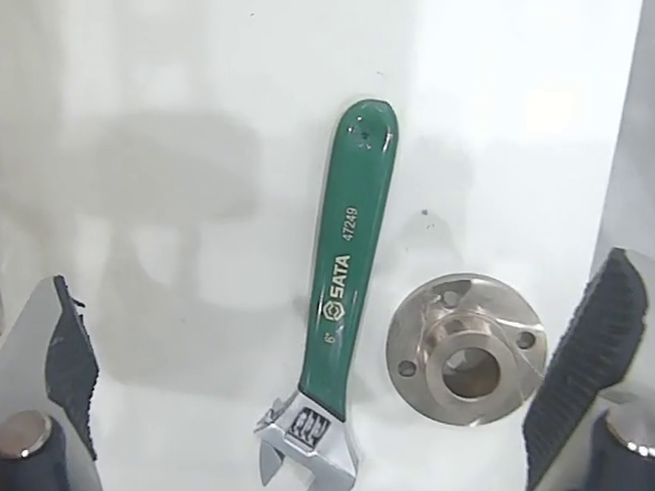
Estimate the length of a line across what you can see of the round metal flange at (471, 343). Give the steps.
Real size ≈ 5.6 cm
Edge pixels: (410, 405), (519, 296)
Size in the image = √((519 - 410)² + (405 - 296)²) = 154 px
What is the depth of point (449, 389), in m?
0.17
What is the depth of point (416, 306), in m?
0.19
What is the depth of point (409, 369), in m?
0.19
